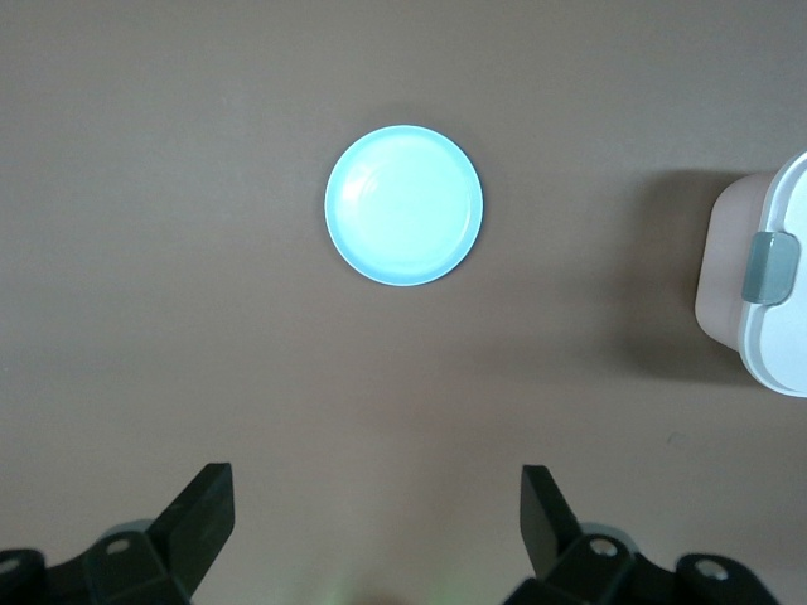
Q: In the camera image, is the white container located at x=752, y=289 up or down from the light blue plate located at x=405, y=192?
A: down
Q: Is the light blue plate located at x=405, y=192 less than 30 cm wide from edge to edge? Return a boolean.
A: true
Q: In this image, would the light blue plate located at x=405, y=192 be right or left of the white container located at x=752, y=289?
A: left
